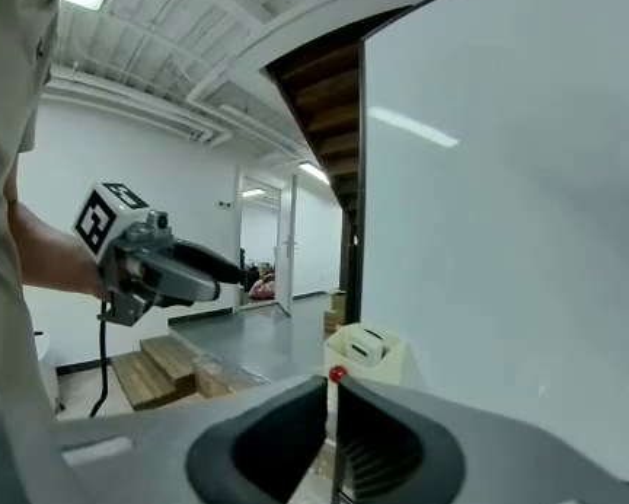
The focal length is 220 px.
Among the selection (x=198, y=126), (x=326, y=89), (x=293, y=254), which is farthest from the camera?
(x=293, y=254)

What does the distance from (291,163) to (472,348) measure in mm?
3998

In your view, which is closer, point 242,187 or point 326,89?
point 326,89

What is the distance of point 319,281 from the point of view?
173.21 inches

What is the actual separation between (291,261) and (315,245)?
130.7 cm

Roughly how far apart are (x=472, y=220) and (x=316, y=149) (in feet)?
7.431

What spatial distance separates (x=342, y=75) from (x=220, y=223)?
7.431 feet

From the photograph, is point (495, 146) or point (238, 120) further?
point (238, 120)

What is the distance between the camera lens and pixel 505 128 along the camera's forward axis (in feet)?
0.770

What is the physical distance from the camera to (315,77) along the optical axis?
170.0 cm

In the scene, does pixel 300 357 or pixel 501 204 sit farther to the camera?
pixel 300 357

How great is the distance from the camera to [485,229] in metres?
0.266

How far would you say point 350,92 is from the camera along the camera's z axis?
1688 mm

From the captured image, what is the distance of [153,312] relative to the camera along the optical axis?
2084 millimetres

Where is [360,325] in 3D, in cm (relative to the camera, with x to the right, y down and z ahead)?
(9.6, 15.4, 43.6)

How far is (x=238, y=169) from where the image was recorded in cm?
305.8

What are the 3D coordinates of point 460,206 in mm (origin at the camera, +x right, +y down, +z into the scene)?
(226, -75, 297)

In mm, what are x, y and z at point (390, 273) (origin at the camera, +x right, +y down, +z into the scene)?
(144, 39, 395)

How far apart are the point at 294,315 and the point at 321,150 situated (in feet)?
7.008

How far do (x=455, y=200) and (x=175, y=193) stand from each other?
2855mm

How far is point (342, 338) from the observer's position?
379mm

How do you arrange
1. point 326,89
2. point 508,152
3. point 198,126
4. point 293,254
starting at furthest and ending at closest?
point 293,254 > point 198,126 > point 326,89 > point 508,152

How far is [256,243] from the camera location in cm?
370.3
